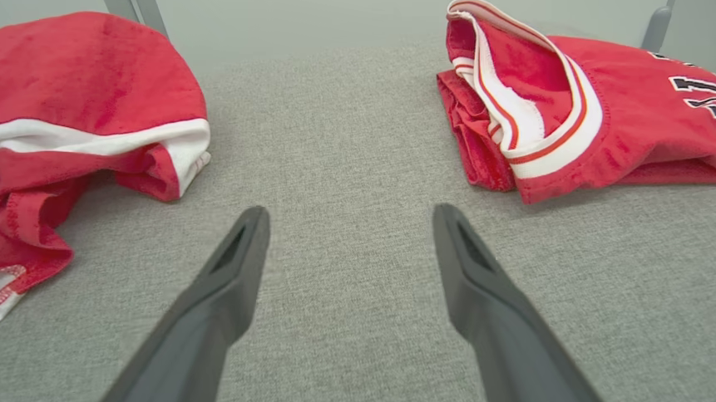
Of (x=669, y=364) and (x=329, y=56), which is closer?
(x=669, y=364)

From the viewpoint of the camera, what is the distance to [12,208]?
19.1 cm

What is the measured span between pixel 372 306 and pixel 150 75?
0.20 meters

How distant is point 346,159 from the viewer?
0.27 meters

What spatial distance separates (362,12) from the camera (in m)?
0.71

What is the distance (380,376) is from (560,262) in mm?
106

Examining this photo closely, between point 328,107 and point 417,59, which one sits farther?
point 417,59

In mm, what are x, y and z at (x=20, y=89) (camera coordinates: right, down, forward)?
(-190, -63, 215)

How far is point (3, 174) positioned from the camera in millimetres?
195

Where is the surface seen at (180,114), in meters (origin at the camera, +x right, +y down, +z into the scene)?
(-0.109, -0.053, 0.244)

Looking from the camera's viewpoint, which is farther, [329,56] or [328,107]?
[329,56]

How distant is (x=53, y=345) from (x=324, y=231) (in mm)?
139

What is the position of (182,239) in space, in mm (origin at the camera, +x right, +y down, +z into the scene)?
(-97, 21, 222)

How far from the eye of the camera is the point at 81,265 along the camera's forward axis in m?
0.21

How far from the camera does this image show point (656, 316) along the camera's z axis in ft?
0.61

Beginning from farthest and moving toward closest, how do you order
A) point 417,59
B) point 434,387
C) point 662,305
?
point 417,59 > point 662,305 > point 434,387

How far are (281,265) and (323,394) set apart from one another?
6.6 centimetres

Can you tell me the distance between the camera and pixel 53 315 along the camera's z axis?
192mm

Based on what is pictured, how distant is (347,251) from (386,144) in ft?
0.31

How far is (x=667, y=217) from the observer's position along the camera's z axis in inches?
8.86

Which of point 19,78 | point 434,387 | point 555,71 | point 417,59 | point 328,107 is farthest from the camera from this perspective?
point 417,59

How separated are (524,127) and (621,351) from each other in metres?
0.12

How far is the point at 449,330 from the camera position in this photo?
0.18 m
